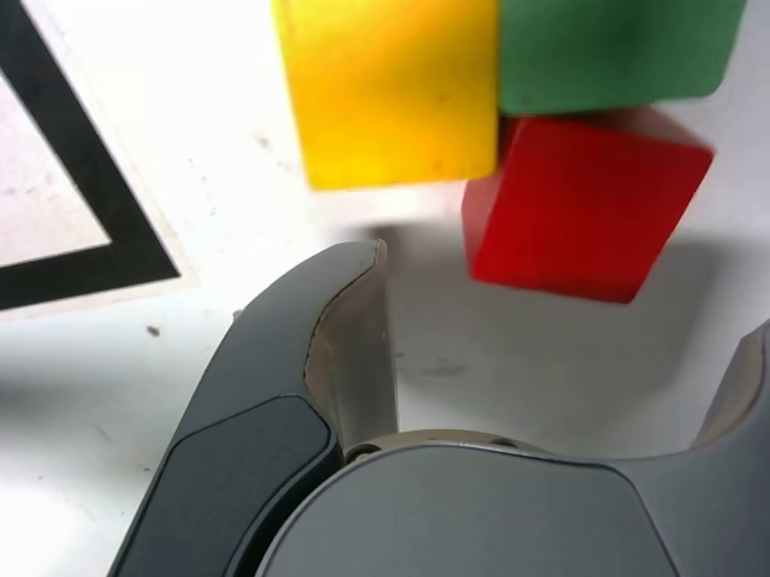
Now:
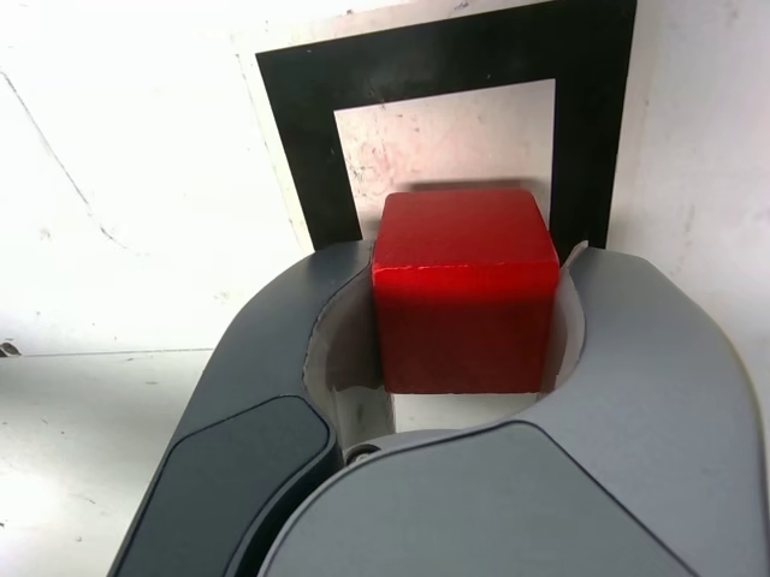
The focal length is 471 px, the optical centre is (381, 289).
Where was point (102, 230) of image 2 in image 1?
out of view
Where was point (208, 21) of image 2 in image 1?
out of view
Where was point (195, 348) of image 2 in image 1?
out of view
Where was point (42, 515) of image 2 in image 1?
out of view
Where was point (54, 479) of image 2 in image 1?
out of view
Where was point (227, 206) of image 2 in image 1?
out of view
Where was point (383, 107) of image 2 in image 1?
out of view
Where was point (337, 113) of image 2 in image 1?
out of view
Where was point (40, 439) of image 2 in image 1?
out of view
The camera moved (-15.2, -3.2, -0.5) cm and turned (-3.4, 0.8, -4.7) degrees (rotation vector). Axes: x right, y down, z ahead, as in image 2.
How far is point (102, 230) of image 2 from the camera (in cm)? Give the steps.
In image 1: out of view, so can't triangulate
Depth ≈ 17.2 cm
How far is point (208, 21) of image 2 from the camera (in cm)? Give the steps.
In image 1: out of view, so can't triangulate
Depth ≈ 12.4 cm
